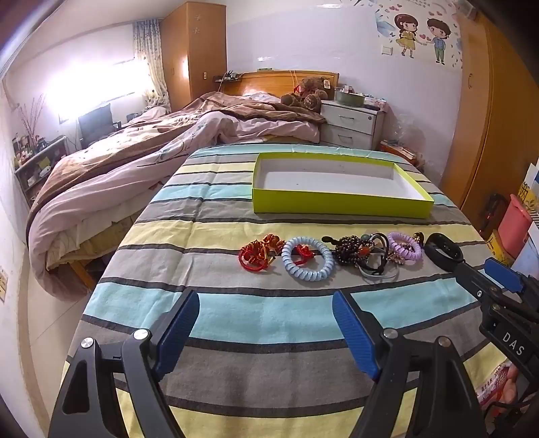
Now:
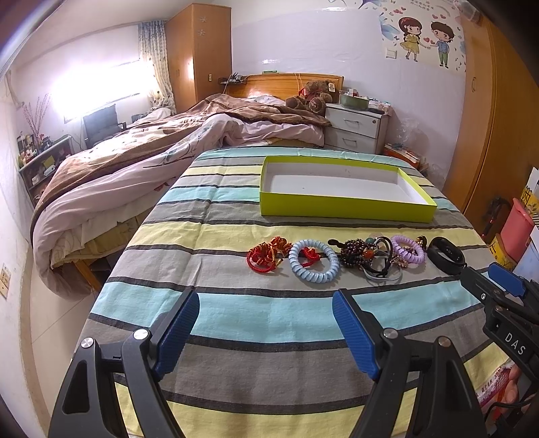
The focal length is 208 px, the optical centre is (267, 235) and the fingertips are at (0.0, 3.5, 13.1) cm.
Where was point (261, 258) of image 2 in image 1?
[253, 256]
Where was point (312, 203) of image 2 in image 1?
[306, 199]
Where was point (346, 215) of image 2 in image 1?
[341, 211]
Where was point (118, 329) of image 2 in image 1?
[109, 330]
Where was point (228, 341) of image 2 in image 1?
[219, 342]
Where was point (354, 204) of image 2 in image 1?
[349, 200]
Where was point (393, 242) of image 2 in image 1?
[389, 239]
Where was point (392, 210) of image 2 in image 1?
[388, 205]
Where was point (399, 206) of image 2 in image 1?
[395, 202]
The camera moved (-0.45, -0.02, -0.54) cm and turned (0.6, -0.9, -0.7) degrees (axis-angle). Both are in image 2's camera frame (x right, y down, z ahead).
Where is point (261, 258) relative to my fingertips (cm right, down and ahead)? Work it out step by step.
In image 1: (253, 256)
Lens distortion: small
Without the rotation = (253, 256) rotated by (-0.6, 0.9, 0.7) degrees = (256, 258)
Parallax in x = 256 - 261 = -5 px, too small to triangulate
Depth by eye ~ 20.6 cm
Right of the camera = (x - centre x) * depth / focal length = (261 - 267) * 20.6 / 208 = -0.6 cm
Down from the camera = (y - centre y) * depth / focal length = (258 - 235) * 20.6 / 208 = 2.3 cm
From the fingertips = (right, down, depth) - fingertips = (-0.6, 2.3, 20.6) - (0.0, 3.5, 13.1) = (-0.6, -1.2, 7.5) cm
Between the fingers? no
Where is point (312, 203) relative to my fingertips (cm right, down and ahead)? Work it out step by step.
In image 1: (306, 199)
Lens distortion: small
Without the rotation = (306, 199) rotated by (-0.6, 0.9, 0.7) degrees = (310, 202)
Parallax in x = 310 - 312 = -2 px, too small to triangulate
Depth by eye ~ 25.5 cm
Right of the camera ~ 5.7 cm
Down from the camera ~ -4.1 cm
From the fingertips = (right, down, depth) - fingertips = (5.7, -4.1, 25.5) - (0.0, 3.5, 13.1) = (5.7, -7.6, 12.4) cm
Between the fingers? no
